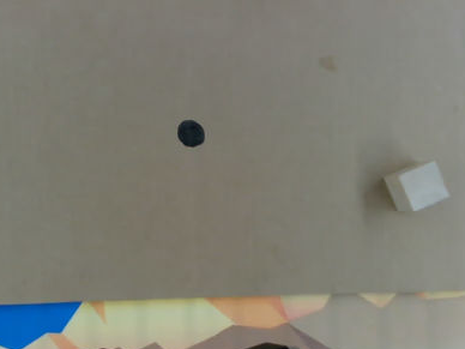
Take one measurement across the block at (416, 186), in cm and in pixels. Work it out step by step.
Physical size ≈ 3.1 cm
Edges: (409, 168), (425, 206)
Size in the image = √((425 − 409)² + (206 − 168)²) = 41 px
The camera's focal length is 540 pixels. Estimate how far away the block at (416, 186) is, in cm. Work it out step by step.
Depth = focal length × physical size ÷ size in the image = 540 × 3.1 ÷ 41 = 40.8 cm
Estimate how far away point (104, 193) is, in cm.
43.6
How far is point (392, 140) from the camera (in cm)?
44.0
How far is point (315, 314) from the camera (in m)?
0.45
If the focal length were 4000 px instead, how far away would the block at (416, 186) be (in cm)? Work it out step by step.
Depth = focal length × physical size ÷ size in the image = 4000 × 3.1 ÷ 41 = 302.4 cm
